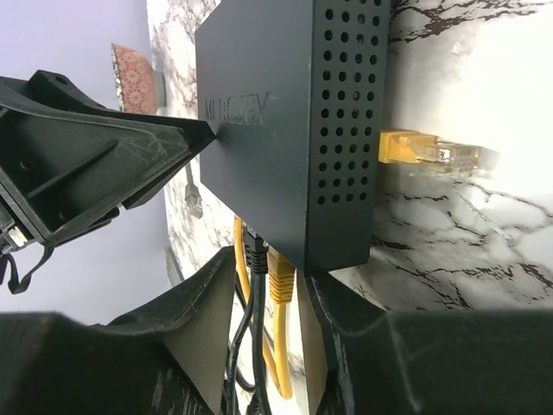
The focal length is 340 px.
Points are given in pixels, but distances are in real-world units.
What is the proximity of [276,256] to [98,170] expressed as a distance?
99 mm

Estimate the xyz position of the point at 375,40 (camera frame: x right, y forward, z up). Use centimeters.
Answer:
(2.7, 9.3, 4.7)

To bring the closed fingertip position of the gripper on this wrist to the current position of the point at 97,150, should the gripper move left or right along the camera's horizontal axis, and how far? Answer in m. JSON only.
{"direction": "left", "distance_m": 0.083}

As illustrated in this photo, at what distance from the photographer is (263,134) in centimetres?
12.3

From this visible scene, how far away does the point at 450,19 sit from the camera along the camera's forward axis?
0.09 metres

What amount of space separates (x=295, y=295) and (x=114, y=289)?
2.024 feet

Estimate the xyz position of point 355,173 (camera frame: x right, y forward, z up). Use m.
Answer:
(0.023, 0.102, 0.011)

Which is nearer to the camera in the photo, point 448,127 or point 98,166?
point 448,127

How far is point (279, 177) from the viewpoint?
0.377 ft

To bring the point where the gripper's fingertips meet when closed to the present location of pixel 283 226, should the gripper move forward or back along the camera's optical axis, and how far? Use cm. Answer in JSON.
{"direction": "back", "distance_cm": 3.3}

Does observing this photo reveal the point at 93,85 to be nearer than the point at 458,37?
No

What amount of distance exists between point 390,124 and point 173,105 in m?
0.37

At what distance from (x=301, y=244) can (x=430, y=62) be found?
0.216 feet

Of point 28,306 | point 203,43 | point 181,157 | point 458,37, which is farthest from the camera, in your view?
point 28,306

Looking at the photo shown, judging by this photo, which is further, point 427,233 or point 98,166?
point 98,166

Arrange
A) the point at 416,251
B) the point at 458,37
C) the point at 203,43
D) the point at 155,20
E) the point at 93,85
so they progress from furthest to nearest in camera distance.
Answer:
the point at 93,85
the point at 155,20
the point at 203,43
the point at 416,251
the point at 458,37

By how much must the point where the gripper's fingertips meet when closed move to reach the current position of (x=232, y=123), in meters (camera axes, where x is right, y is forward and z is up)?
(-0.016, 0.008, 0.060)

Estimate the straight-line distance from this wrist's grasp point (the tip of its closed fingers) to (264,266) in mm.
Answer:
33

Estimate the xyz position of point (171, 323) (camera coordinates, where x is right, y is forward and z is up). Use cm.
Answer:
(-2.2, 6.8, -2.3)

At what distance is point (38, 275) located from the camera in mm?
613

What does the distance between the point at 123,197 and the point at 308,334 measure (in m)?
0.12

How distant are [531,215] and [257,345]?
15.9 cm

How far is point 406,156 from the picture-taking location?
0.316 ft

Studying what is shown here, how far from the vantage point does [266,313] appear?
24.9 centimetres

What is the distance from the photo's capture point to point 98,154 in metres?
0.16

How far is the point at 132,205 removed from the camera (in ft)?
0.70

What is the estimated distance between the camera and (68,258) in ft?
2.05
